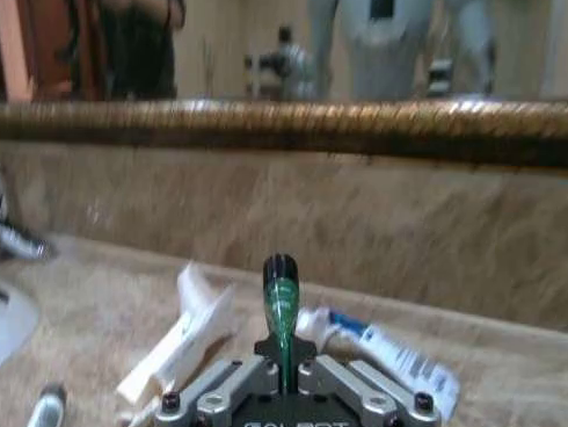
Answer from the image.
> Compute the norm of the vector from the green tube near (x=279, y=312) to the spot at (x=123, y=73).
approx 1.534 metres
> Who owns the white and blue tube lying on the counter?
The photo can't tell me that.
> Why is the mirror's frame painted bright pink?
The frame along the bottom of the mirror isn't pink; it's a gold or bronze colour.
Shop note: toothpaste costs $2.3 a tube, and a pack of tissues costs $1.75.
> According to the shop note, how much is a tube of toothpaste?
A tube of toothpaste costs $2.3.
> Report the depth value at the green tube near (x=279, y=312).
0.226 metres, roughly.
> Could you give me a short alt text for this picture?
A gripper holds a slim item upright above a stone-look counter with a tube and other small things, in front of a framed mirror.
